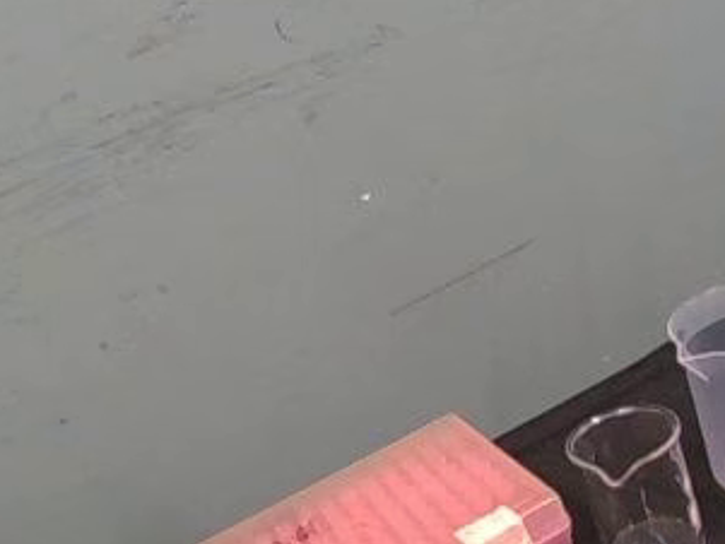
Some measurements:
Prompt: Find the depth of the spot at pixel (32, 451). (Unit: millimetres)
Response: From the lens, the spot at pixel (32, 451) is about 632 millimetres away.

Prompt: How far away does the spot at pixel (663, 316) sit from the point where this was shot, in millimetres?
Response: The range from the camera to the spot at pixel (663, 316) is 764 millimetres.

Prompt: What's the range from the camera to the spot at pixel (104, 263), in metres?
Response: Looking through the camera, the spot at pixel (104, 263) is about 0.621 metres away.

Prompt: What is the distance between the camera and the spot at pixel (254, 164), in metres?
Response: Seen from the camera, the spot at pixel (254, 164) lies at a depth of 0.638 metres.

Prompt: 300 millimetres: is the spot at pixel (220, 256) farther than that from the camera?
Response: yes

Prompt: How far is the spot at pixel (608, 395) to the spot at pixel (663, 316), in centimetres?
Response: Measured in 3D, the distance from the spot at pixel (608, 395) to the spot at pixel (663, 316) is 32.8 centimetres.

